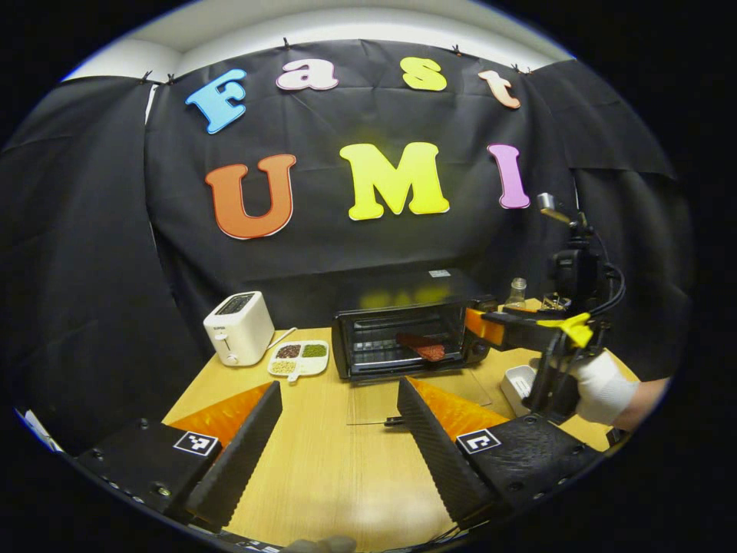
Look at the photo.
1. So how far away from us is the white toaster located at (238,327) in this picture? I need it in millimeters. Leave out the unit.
485
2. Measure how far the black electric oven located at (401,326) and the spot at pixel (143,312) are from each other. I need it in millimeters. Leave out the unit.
774
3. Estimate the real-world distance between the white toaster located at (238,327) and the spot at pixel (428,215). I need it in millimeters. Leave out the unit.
653
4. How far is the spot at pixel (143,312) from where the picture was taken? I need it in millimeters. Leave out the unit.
505
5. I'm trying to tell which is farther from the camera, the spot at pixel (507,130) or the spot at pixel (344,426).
spot at pixel (507,130)
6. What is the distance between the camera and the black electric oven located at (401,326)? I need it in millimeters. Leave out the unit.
611
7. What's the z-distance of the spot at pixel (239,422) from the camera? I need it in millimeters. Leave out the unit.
81
